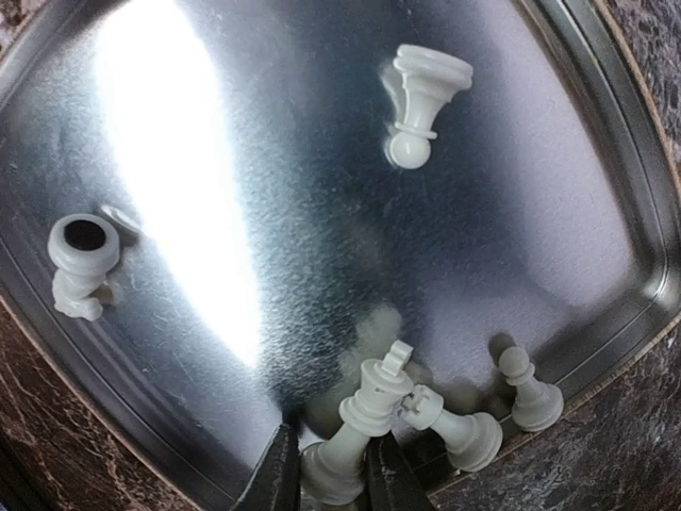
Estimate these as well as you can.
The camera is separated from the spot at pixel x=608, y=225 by 8 centimetres.
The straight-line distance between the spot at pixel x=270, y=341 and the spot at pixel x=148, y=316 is 3 centimetres.
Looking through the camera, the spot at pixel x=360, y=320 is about 9 centimetres away.
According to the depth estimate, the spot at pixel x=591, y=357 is 9 centimetres from the camera.
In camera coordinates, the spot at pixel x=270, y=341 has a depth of 9 centimetres.
